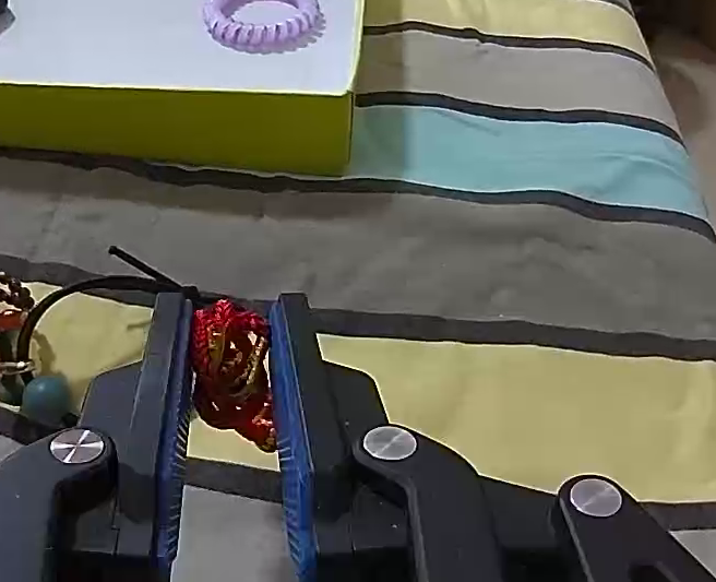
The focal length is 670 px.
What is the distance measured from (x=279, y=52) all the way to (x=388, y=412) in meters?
0.160

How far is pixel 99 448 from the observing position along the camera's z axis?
0.075 meters

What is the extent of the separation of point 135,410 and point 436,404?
0.340ft

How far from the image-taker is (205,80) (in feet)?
0.809

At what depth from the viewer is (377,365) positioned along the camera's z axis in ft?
0.591

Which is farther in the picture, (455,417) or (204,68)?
(204,68)

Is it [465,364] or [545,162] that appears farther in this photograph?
[545,162]

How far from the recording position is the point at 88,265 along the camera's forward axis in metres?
0.192

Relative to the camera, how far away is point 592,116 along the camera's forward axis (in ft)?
0.808

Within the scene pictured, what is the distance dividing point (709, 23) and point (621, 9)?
1.109 meters

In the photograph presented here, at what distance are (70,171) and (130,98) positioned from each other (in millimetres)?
39

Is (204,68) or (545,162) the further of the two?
(204,68)

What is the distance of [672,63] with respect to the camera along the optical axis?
1.168 m

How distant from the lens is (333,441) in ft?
0.269

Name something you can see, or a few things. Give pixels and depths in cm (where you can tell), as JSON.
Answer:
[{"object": "red knotted cord bracelet", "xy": [224, 370]}, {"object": "striped spread", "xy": [502, 123], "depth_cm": 24.0}]

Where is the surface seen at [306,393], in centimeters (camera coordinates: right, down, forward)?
(-0.7, 1.4, 9.0)

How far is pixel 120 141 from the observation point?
0.694 ft

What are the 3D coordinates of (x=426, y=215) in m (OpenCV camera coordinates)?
(0.022, -0.023, 0.211)
